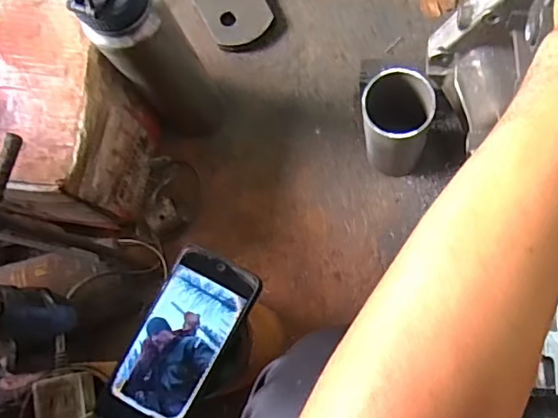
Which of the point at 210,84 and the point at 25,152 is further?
the point at 210,84

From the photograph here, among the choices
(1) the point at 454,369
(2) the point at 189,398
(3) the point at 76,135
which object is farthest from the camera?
(3) the point at 76,135

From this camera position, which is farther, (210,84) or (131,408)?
(210,84)

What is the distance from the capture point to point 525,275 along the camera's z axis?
0.20 meters

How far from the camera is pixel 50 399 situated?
50.2 cm

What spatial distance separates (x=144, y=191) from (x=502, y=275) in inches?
23.11

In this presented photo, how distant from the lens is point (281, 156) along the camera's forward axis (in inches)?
28.23

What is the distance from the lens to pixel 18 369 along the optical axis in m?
0.63

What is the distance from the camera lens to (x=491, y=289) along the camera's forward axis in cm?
19.4

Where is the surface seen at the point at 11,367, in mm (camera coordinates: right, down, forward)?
(-284, 175, 621)

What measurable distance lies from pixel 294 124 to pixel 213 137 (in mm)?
108

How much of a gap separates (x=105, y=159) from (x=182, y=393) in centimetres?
28.8

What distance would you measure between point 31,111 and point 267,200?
0.875 ft

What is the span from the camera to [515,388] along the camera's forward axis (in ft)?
0.64

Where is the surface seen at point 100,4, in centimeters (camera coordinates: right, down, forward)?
(-14.6, -17.0, 50.9)

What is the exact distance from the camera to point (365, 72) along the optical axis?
660 mm

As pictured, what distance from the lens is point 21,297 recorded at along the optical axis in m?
0.37

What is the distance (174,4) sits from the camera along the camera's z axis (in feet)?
2.61

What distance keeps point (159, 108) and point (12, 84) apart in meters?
0.15

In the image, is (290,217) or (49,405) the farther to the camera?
(290,217)

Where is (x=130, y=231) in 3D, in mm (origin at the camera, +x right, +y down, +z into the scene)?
(-177, 31, 699)

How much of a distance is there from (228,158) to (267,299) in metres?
0.19

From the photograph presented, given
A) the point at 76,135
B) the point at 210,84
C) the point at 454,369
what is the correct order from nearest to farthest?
the point at 454,369 < the point at 76,135 < the point at 210,84
